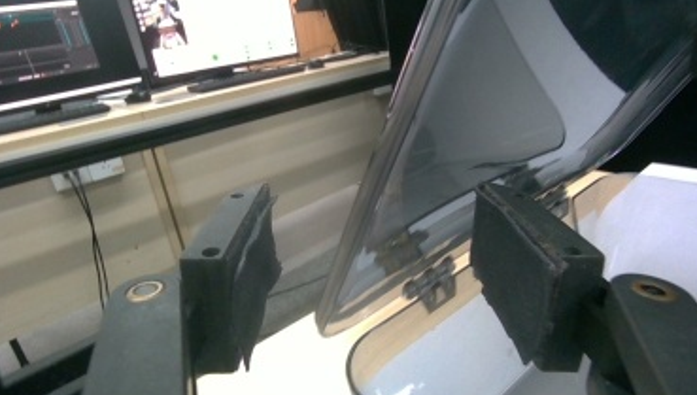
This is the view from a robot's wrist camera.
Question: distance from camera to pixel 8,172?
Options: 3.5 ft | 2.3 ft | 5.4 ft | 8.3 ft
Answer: 2.3 ft

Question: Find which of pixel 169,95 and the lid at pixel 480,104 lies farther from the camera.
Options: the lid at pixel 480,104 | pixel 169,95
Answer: pixel 169,95

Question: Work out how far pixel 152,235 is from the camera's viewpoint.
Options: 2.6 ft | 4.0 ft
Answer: 4.0 ft

